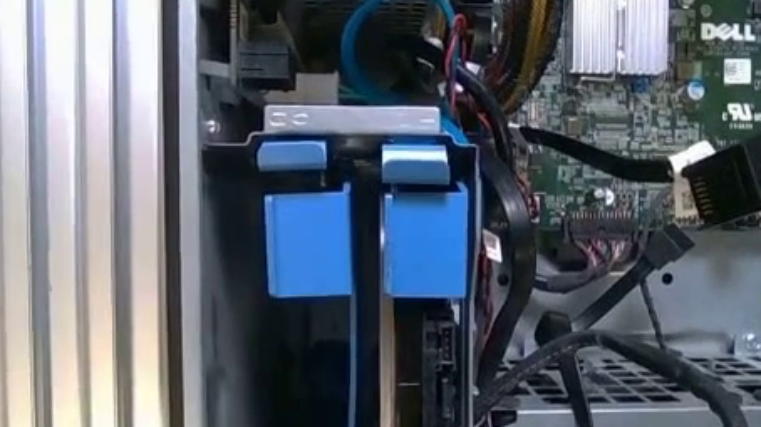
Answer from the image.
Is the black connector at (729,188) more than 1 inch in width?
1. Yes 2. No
2
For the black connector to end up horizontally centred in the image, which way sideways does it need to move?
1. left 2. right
1
